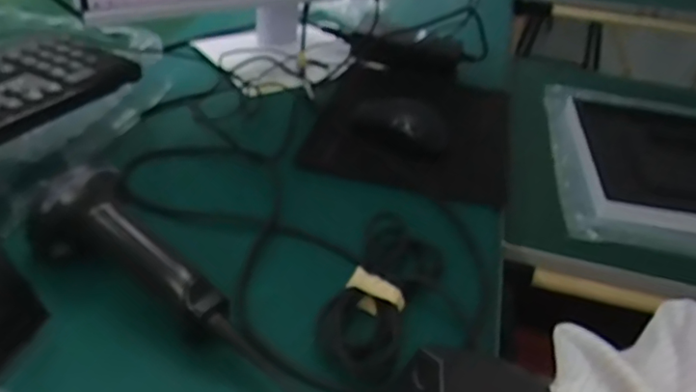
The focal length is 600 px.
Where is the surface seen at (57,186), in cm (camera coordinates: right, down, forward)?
(-20.2, -0.6, 41.7)

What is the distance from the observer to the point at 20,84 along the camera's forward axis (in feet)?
1.594

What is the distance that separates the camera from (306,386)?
0.372 meters

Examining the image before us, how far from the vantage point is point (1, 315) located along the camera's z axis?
0.348 metres

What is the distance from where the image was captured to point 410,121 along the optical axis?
1.891 ft

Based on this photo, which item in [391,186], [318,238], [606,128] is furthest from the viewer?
[606,128]

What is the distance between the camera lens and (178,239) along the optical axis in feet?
1.586

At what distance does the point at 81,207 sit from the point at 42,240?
0.043 metres

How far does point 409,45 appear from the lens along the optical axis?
0.676 metres

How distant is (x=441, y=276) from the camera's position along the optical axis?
45.0 cm

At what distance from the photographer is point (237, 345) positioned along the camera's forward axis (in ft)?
1.217

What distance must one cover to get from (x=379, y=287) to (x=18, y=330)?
0.228 metres

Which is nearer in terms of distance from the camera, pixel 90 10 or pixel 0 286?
pixel 0 286

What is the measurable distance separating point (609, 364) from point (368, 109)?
1.153 feet

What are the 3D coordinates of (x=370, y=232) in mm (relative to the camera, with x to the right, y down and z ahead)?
(18, 29, 479)

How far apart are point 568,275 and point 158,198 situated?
1.200 feet

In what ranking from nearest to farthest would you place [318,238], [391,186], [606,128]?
[318,238]
[391,186]
[606,128]

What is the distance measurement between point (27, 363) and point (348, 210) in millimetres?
254

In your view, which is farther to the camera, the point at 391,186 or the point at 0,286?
the point at 391,186

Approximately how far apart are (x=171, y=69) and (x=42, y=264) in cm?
31.4

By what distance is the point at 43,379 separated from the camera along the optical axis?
350mm

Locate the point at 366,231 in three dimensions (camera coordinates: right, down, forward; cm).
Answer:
(1.5, 2.8, 48.1)

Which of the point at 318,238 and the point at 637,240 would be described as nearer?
the point at 318,238
